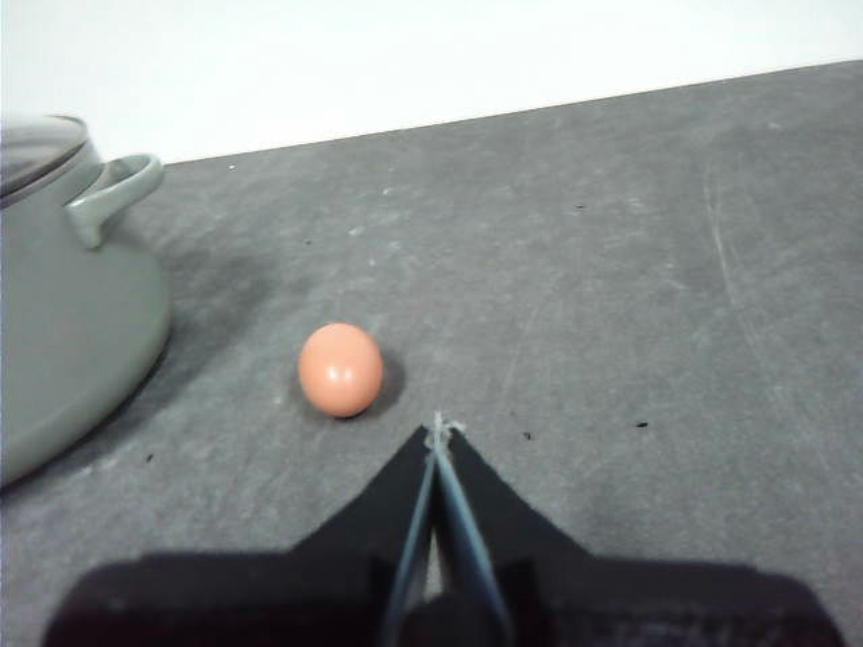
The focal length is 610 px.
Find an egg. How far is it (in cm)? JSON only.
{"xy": [340, 371], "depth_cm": 29.6}
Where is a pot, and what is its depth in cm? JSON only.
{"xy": [69, 310], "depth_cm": 29.8}
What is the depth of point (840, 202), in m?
0.411
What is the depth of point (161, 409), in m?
0.346
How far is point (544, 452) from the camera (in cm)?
27.4
